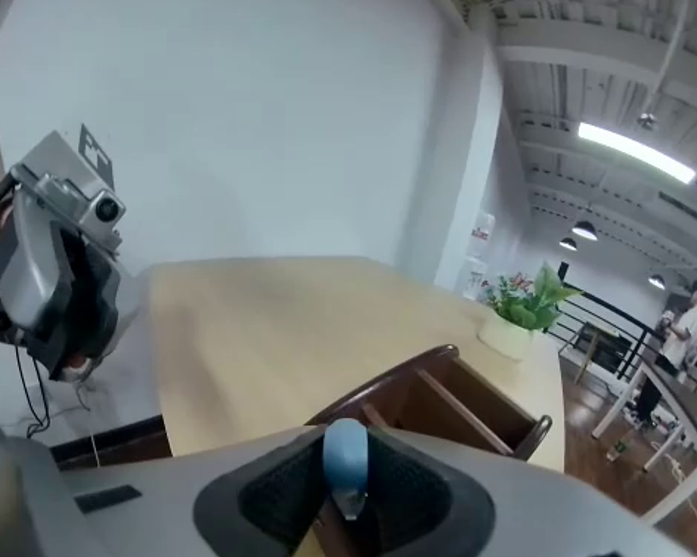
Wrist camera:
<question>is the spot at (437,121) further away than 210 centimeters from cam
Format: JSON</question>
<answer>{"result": false}</answer>
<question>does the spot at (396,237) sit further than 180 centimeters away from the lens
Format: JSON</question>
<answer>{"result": false}</answer>
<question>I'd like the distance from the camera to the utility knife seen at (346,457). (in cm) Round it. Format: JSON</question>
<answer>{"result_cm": 8}</answer>
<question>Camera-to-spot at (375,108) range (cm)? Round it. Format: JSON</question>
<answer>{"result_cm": 99}</answer>
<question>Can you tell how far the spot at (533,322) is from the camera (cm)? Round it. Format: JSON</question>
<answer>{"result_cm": 38}</answer>
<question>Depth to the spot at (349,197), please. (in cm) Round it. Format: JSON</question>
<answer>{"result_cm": 102}</answer>
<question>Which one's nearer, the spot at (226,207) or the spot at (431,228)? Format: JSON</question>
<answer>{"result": "spot at (226,207)"}</answer>
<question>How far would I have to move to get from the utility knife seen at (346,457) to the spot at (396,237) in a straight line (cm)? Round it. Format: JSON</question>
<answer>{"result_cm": 117}</answer>
